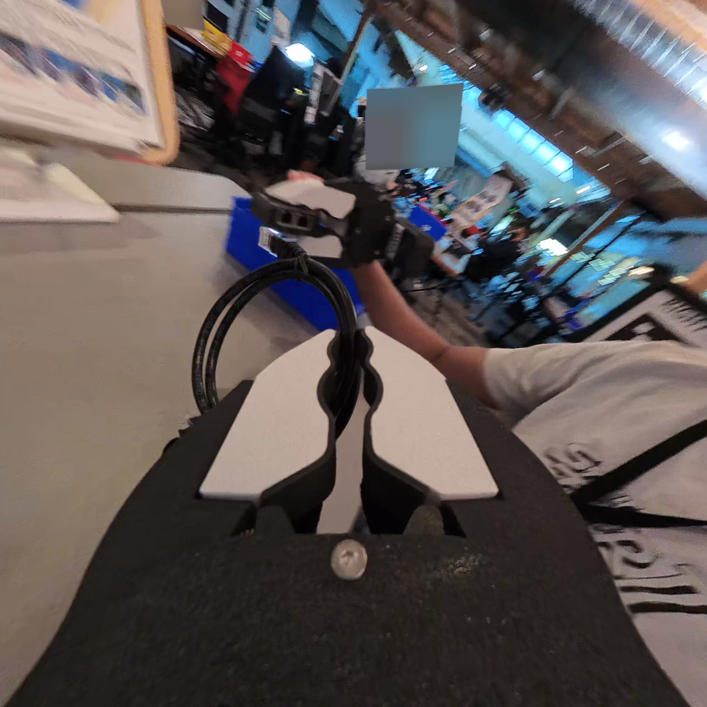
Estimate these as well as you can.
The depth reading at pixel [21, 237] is 356 mm.
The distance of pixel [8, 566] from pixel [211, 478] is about 246 mm.
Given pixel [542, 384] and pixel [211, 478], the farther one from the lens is pixel [542, 384].
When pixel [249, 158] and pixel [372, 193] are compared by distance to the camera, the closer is pixel [372, 193].
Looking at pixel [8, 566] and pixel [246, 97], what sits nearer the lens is pixel [8, 566].
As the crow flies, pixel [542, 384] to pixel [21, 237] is 693 mm.
